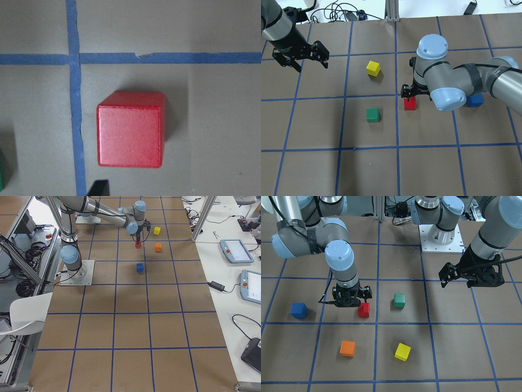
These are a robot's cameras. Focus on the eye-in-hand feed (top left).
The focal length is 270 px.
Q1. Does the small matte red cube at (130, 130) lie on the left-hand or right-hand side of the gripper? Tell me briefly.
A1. Left, I think.

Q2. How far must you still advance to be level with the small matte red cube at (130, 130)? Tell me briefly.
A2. Around 28 millimetres forward.

